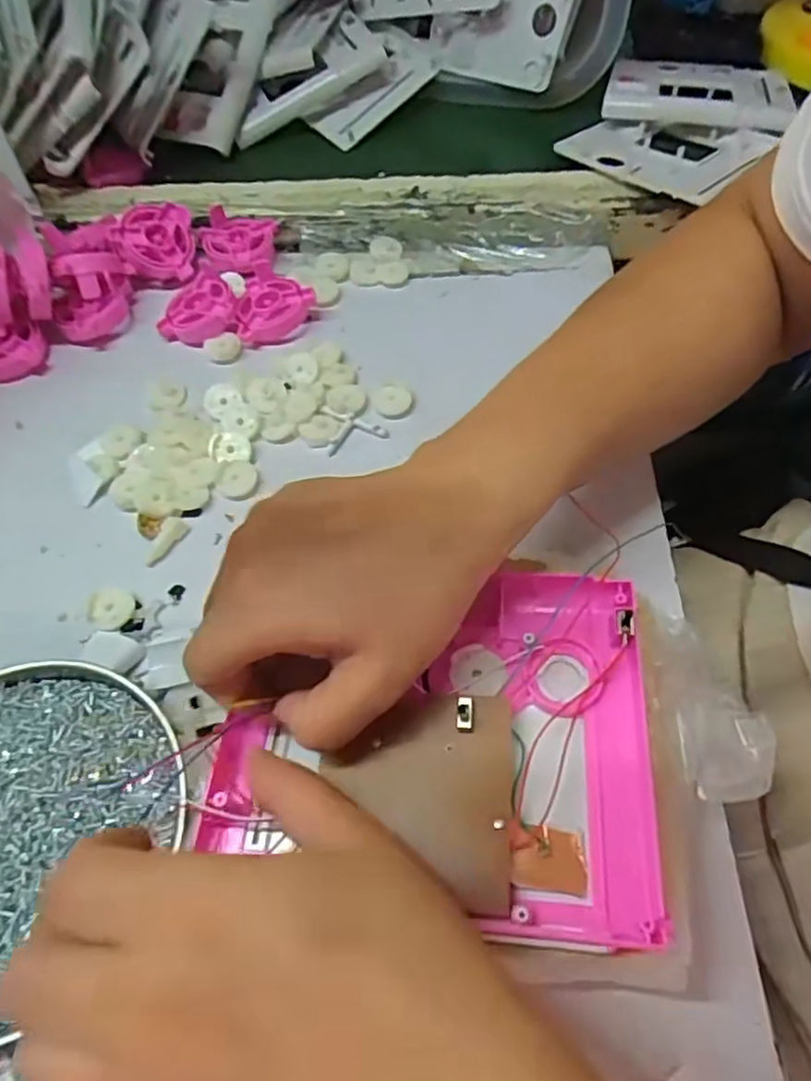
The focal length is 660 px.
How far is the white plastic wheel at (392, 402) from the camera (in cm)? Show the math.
Edge pixels: (370, 402), (413, 402)
Real size ≈ 2.6 cm
Size in pixels = 413 - 370 = 43 px
Depth = focal length · real size / size in pixels = 660 · 2.6 / 43 = 39.9 cm
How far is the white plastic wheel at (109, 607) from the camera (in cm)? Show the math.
Edge pixels: (87, 609), (137, 609)
Real size ≈ 2.5 cm
Size in pixels = 137 - 87 = 50 px
Depth = focal length · real size / size in pixels = 660 · 2.5 / 50 = 33.0 cm
